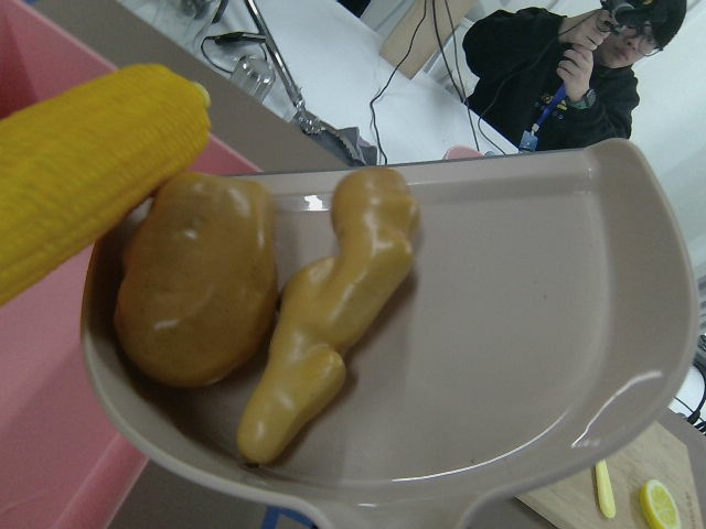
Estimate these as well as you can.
Pixel [331, 185] has a depth from the camera of 8.6 inches.
In terms of distance to the camera, between pixel [370, 44] and pixel [66, 311] the larger belongs to pixel [370, 44].
Measured from the camera, the farther of pixel [311, 303] and pixel [6, 326] is pixel [6, 326].
